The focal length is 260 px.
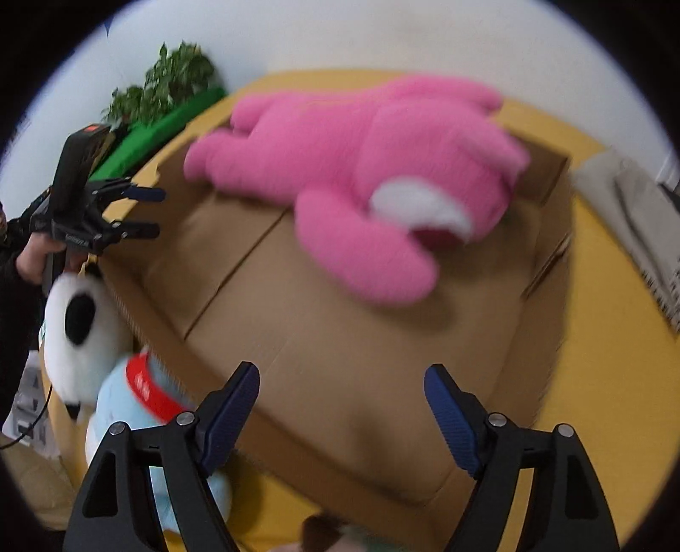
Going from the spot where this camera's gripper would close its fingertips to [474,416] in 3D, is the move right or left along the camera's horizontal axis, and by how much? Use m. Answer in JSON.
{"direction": "right", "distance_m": 0.043}

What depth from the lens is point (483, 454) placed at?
2.34 inches

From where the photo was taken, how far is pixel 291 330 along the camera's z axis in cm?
22.5

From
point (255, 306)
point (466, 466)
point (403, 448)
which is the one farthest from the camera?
point (255, 306)

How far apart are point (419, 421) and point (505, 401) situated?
2.64 inches

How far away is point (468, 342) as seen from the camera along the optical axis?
7.77 inches

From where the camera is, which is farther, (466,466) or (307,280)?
(307,280)

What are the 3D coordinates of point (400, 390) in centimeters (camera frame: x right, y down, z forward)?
(4.6, 7.6, 19.0)

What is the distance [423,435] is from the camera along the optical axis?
0.563 ft

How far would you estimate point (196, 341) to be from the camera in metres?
0.233

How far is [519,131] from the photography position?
1.109ft

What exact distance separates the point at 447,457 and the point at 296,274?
0.691ft

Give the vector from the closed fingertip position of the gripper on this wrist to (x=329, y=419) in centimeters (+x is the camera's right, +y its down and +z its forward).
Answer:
(-1.0, 6.2, 5.9)

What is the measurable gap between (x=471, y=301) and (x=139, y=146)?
125.8 centimetres

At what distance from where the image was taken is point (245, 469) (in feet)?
0.590

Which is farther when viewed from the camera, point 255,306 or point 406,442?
point 255,306

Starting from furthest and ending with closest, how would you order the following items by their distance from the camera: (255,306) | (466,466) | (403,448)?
(255,306)
(403,448)
(466,466)

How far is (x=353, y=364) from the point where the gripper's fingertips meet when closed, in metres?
0.079

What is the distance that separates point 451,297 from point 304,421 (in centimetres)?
16.2

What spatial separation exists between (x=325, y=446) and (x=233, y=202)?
30.1cm

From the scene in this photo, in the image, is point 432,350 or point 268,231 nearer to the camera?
point 432,350

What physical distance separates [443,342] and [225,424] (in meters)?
0.177

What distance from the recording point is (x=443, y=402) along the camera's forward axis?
8.8 centimetres

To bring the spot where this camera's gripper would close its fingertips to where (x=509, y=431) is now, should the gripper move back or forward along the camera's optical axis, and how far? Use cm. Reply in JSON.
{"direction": "back", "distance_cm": 6.7}

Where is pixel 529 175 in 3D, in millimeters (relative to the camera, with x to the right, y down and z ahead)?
(220, -138, 226)

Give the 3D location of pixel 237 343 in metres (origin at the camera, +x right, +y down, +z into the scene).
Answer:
(-0.096, 0.047, 0.227)

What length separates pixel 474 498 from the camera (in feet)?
0.140
